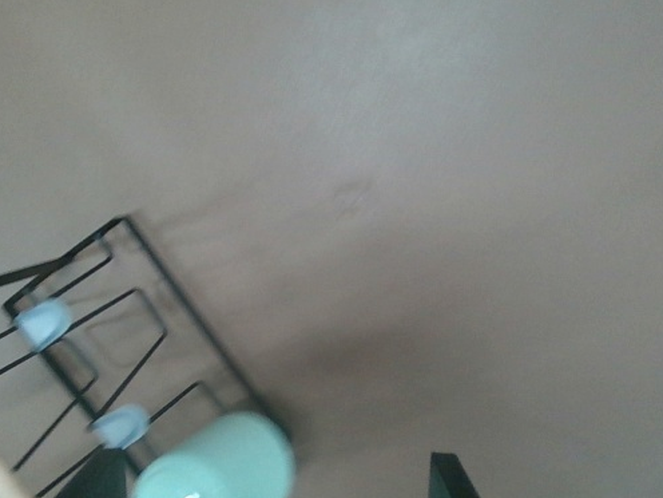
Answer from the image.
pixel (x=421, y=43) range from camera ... 0.362 m
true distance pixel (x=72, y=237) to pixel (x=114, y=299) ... 0.058 m
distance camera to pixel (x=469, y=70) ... 0.362 m
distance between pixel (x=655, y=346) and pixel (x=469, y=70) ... 0.243 m
